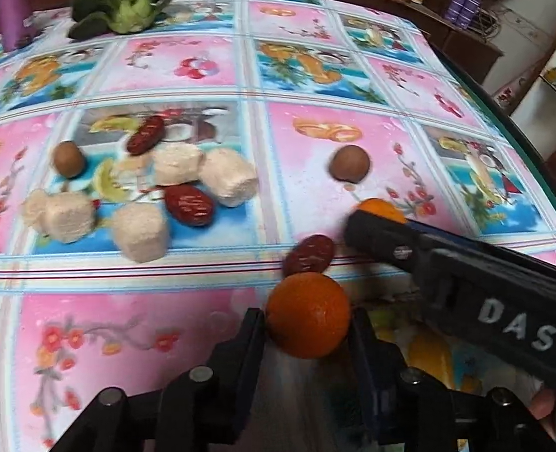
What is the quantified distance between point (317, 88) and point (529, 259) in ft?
0.728

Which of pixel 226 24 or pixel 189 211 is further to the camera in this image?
pixel 226 24

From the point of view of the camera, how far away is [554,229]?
22.5 centimetres

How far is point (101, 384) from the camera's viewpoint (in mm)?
100

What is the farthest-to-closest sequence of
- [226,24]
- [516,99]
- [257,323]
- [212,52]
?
[516,99], [226,24], [212,52], [257,323]

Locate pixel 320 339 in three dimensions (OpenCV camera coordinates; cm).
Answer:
(1.5, 4.1, 10.6)

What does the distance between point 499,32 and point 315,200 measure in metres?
1.774

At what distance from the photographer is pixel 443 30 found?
3.384 ft

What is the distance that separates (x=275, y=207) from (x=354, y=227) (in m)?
0.050

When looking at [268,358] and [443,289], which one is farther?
[268,358]

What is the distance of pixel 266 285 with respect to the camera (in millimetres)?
142

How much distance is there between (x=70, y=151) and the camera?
14.6cm

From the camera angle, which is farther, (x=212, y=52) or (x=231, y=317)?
(x=212, y=52)

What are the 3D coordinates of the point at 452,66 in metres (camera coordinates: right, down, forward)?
(0.297, -0.285, 0.422)

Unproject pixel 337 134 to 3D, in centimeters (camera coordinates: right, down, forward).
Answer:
(4.3, -6.9, 22.1)

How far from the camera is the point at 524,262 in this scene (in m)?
0.112

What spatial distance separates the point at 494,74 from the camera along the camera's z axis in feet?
3.924

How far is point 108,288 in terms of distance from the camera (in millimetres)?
126

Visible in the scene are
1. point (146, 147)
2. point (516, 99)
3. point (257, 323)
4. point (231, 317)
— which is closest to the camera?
point (257, 323)

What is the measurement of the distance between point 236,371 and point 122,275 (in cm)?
8.2

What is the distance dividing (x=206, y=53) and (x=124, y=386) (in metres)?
0.290

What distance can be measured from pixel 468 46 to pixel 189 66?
1463 millimetres

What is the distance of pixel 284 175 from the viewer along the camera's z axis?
0.186 metres
